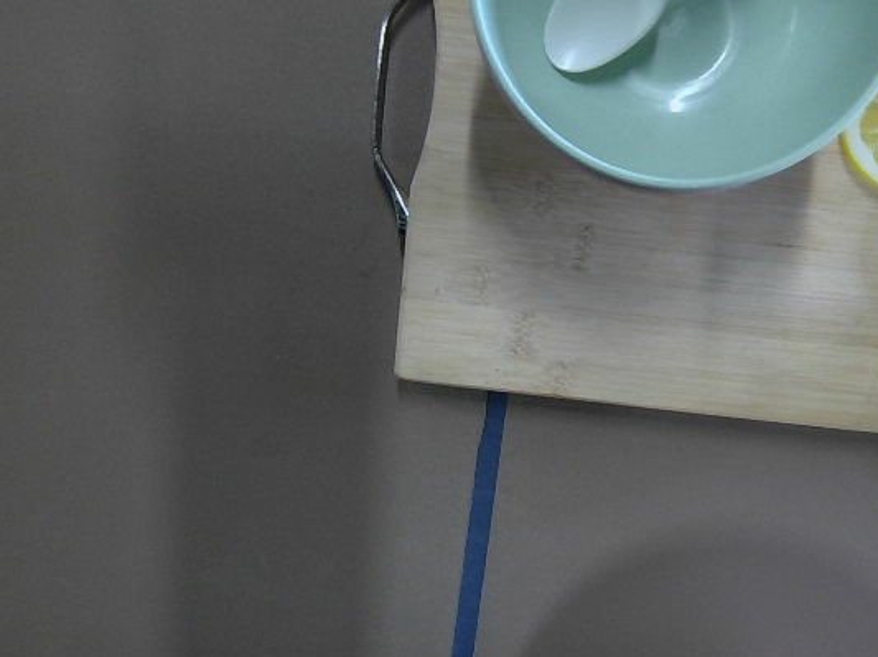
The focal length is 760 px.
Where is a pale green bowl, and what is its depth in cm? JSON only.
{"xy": [766, 55], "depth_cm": 27.2}
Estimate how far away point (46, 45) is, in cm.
30.9
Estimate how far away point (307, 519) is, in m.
0.333
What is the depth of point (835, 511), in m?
0.335
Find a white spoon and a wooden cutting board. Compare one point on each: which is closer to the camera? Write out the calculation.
White spoon: pixel (610, 2), depth ≈ 26.8 cm
Wooden cutting board: pixel (748, 302), depth ≈ 31.5 cm
Compare the depths: 26.8 < 31.5
Closer: white spoon
